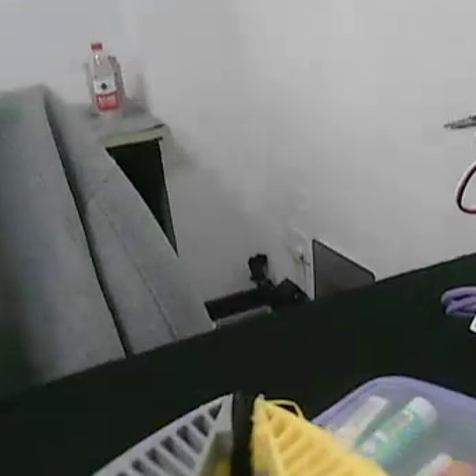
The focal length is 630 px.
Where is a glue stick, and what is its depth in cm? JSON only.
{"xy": [416, 416], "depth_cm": 41.8}
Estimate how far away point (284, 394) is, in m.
0.45
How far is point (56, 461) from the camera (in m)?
0.41
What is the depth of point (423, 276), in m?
0.56
